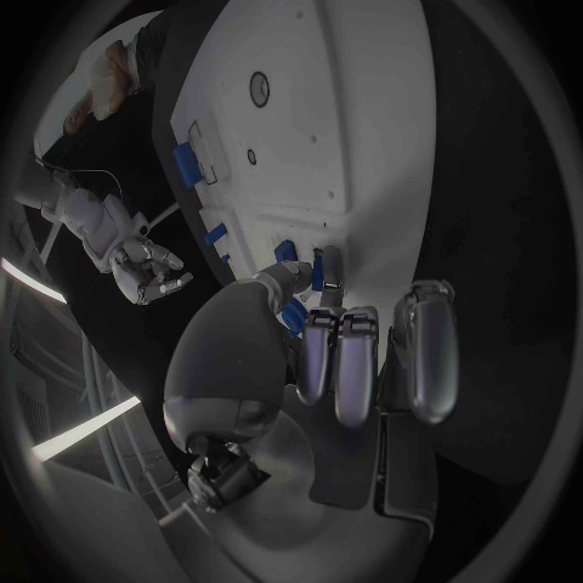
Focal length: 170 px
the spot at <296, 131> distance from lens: 9 centimetres
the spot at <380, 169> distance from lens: 8 centimetres
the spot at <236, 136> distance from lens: 12 centimetres
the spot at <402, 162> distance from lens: 7 centimetres
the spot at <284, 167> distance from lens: 11 centimetres
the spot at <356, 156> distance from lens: 8 centimetres
